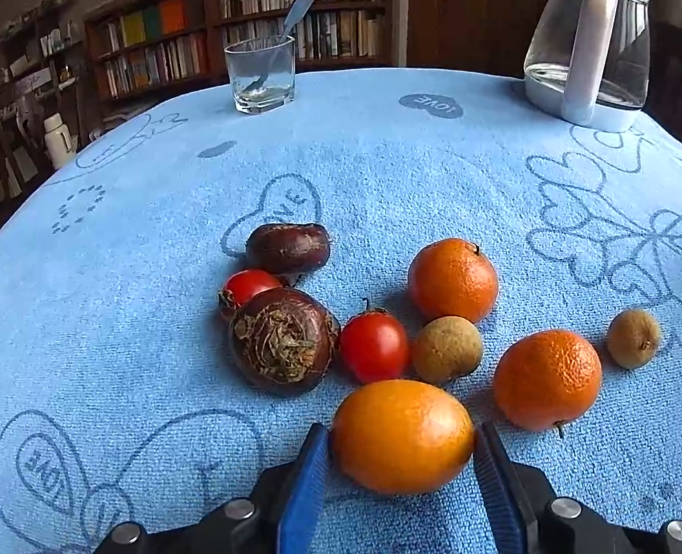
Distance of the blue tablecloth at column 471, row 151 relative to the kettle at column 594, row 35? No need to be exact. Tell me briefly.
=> Roughly 7 inches.
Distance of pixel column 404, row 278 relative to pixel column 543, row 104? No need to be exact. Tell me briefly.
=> Roughly 13 inches.
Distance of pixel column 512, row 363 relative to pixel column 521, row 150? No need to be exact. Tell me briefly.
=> Roughly 9 inches.
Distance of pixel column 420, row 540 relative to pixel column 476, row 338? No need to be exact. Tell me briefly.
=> Roughly 3 inches.
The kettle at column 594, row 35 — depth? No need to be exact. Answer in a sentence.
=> That's 10 inches.
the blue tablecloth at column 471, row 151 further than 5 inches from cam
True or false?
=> true
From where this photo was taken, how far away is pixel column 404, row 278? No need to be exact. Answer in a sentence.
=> Pixel column 404, row 278 sits about 8 inches away.
